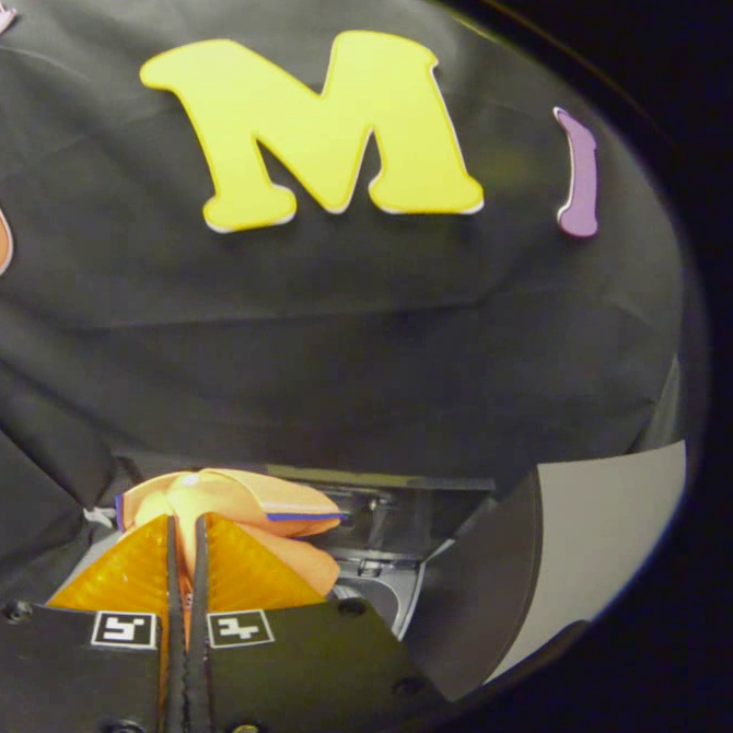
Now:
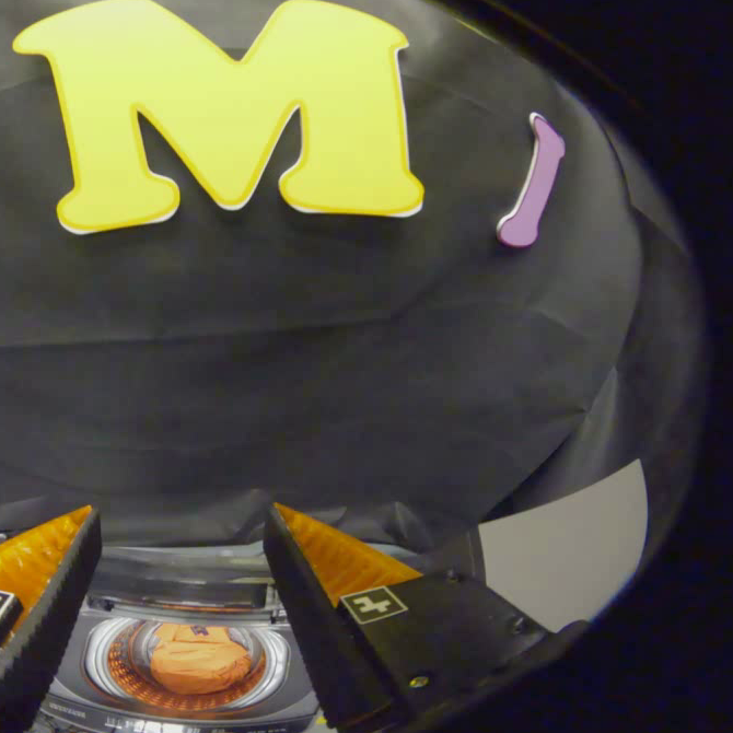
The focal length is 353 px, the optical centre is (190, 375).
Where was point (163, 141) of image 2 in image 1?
[277, 160]
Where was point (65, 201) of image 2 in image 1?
[209, 206]
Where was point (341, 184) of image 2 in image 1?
[417, 189]
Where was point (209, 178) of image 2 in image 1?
[316, 188]
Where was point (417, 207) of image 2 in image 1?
[480, 204]
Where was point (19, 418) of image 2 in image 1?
[156, 390]
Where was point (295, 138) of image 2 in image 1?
[375, 154]
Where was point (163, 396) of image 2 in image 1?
[287, 371]
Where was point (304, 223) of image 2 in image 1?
[392, 221]
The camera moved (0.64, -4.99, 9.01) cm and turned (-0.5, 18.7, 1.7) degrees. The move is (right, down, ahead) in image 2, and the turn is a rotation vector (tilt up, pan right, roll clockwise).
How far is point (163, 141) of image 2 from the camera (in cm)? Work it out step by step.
Same point in image 1: (277, 160)
Lens distortion: too large to triangulate
Estimated depth ≈ 24.7 cm
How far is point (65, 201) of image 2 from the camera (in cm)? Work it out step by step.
Same point in image 1: (209, 206)
Lens distortion: too large to triangulate
Estimated depth ≈ 29.0 cm
